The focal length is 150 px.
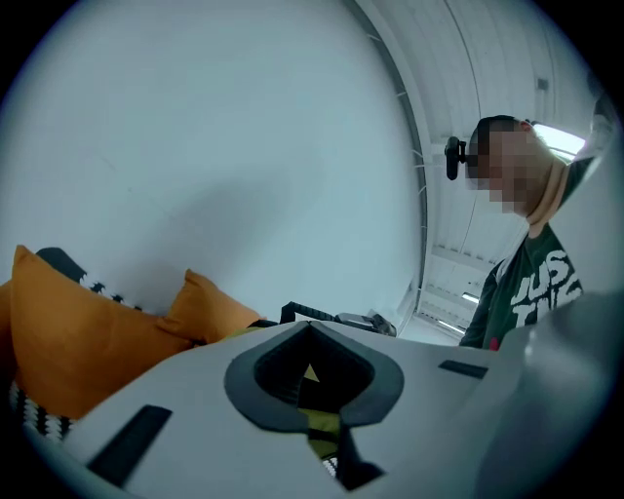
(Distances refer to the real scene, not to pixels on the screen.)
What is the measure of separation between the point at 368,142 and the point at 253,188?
0.71 meters

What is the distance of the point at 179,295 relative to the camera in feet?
0.95

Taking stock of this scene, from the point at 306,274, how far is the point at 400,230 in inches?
44.37

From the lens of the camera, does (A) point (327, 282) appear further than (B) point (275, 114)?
Yes

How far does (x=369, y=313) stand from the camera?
127.5 centimetres

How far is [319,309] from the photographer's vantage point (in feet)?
2.53

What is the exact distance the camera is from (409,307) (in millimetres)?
3575

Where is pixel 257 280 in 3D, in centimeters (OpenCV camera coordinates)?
(-18.9, 11.0, 50.6)

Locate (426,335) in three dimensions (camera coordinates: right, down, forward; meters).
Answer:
(4.062, 3.028, 3.928)

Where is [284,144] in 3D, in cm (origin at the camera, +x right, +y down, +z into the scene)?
(-9.0, -36.0, 43.8)

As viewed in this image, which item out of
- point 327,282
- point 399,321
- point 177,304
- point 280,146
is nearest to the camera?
point 177,304

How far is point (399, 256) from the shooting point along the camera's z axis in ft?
4.80

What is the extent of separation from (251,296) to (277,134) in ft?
1.88

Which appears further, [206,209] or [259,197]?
[259,197]

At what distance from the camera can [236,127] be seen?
329 millimetres

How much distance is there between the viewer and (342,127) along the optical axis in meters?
0.56

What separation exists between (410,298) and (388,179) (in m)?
3.62

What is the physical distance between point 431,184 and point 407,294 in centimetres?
316.3

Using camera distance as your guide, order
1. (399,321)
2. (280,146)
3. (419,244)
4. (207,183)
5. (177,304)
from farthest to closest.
(419,244) → (399,321) → (280,146) → (207,183) → (177,304)

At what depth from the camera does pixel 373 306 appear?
1350 mm

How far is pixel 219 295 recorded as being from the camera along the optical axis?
14.42 inches

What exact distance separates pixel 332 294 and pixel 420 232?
75.52 inches

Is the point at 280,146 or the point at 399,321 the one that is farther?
the point at 399,321
